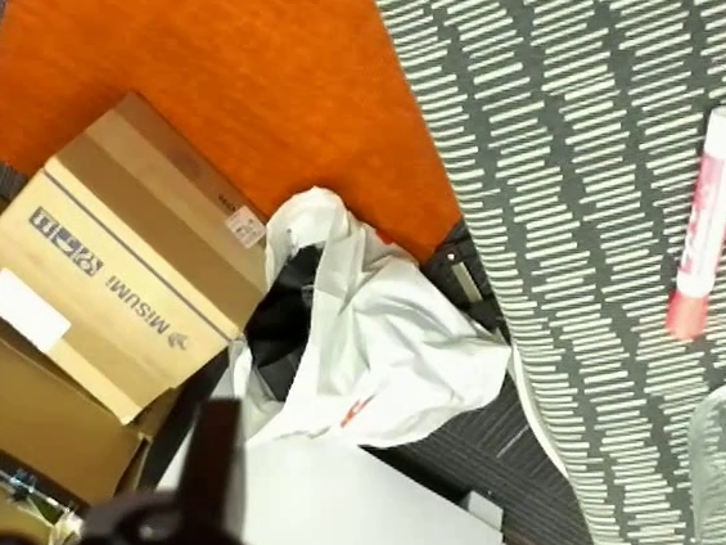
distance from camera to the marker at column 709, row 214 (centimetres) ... 44.7
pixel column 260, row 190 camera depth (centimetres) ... 122.0
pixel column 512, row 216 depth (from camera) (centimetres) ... 49.2
